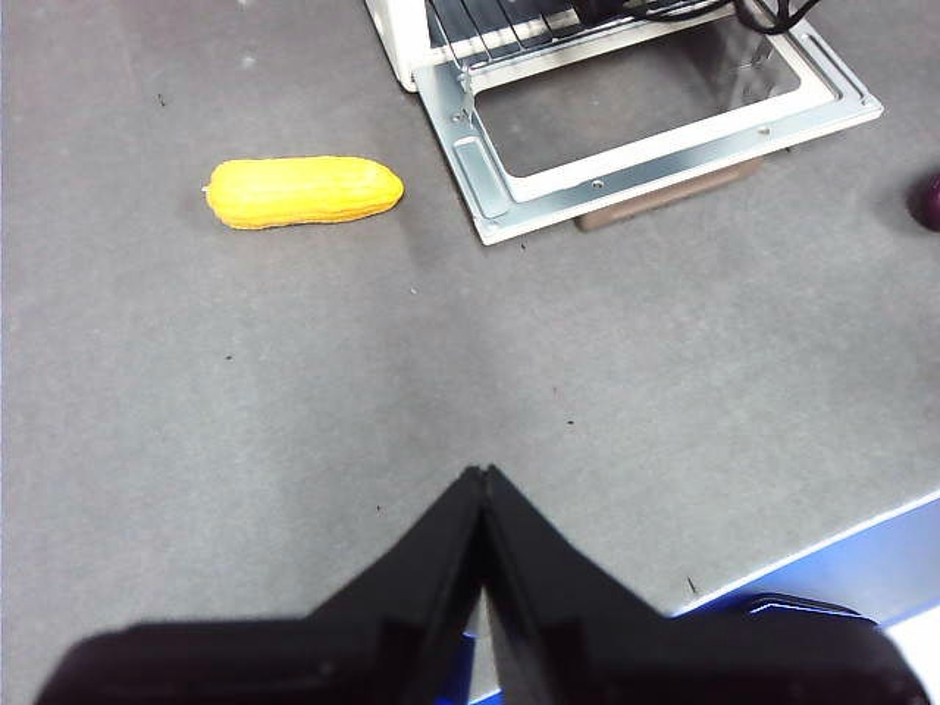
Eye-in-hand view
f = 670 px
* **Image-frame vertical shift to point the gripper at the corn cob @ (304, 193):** up
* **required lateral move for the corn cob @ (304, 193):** left
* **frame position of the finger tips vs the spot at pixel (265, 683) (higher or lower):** higher
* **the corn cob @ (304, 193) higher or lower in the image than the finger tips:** higher
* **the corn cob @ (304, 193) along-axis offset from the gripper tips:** 36.8 centimetres
